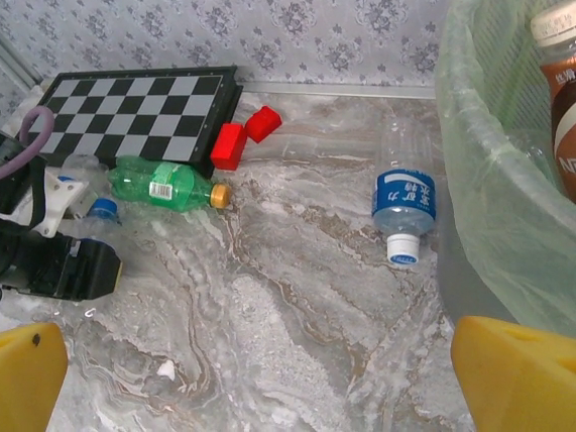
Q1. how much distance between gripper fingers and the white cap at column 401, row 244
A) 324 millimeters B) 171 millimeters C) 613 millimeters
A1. A

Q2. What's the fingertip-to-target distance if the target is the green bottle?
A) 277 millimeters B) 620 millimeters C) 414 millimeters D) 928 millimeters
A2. C

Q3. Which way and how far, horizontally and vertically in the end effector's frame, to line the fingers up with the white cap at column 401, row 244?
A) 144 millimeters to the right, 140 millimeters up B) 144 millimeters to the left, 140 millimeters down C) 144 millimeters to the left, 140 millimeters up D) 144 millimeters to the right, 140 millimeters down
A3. D

